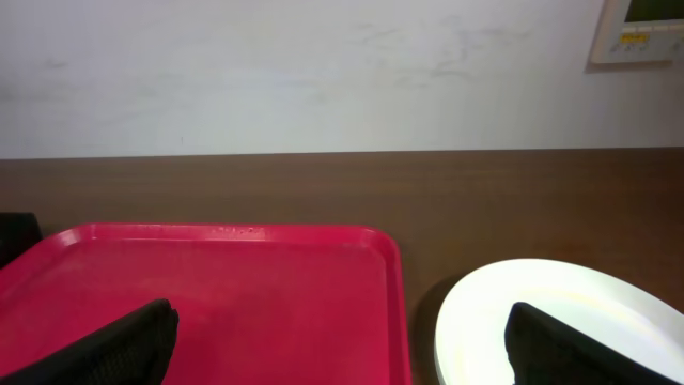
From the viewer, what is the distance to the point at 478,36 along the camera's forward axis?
52.4cm

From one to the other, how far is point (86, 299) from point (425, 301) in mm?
326

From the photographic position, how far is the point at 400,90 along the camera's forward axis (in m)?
0.573

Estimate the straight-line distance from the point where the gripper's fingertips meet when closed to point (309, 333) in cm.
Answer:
21.3

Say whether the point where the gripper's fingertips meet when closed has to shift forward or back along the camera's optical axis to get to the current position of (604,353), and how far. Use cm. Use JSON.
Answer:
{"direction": "back", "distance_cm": 3.0}

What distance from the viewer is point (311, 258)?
14.77 inches

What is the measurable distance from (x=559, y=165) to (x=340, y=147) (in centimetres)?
36.0

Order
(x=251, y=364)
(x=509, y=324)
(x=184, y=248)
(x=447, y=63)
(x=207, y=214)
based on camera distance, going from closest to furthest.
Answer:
(x=509, y=324)
(x=251, y=364)
(x=184, y=248)
(x=207, y=214)
(x=447, y=63)

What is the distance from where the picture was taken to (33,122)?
65.0 cm

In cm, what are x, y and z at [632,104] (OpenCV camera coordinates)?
(47.9, -14.2, 56.1)

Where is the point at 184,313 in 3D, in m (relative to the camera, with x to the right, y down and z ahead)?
(-0.140, 0.111, 0.313)

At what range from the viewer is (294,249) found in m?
0.388

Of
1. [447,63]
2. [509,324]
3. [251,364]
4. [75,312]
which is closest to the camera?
[509,324]

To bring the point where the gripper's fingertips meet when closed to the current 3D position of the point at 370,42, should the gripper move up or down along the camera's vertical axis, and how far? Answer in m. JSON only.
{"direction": "up", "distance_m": 0.267}

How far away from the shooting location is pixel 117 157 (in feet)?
2.189

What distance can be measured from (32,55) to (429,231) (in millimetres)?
711

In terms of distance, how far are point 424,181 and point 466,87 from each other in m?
0.180

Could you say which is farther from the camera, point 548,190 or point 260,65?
point 260,65

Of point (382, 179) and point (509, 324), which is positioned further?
point (382, 179)

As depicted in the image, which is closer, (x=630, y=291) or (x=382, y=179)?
(x=630, y=291)

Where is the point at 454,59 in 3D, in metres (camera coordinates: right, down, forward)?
(0.182, -0.207, 0.543)

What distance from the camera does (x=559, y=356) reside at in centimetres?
7.3

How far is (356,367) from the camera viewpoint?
260 millimetres

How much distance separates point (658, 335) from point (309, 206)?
0.363 metres

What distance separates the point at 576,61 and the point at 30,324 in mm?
756

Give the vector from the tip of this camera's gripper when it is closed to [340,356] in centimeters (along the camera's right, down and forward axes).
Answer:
(0.1, 9.4, 17.4)

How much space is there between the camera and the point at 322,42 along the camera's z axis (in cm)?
54.3
